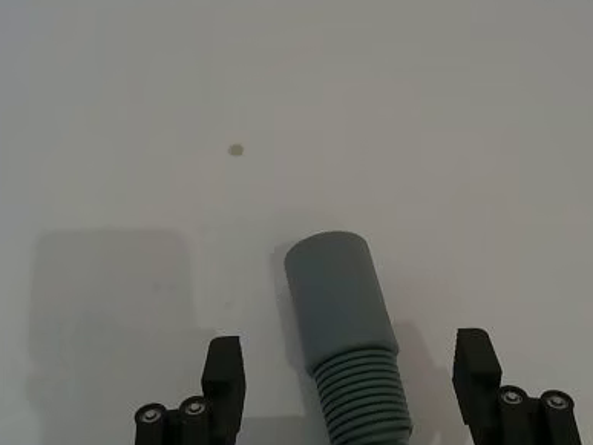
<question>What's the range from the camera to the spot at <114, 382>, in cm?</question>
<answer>Somewhere near 16.8 cm.</answer>
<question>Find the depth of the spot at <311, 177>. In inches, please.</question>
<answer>8.1 in.</answer>
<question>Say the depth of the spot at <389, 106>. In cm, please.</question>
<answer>22.3 cm from the camera.</answer>
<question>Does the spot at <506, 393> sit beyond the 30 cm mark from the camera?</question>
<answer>no</answer>
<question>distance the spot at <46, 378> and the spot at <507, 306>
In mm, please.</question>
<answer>Roughly 141 mm.</answer>
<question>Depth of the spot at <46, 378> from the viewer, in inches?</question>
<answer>Approximately 6.6 in.</answer>
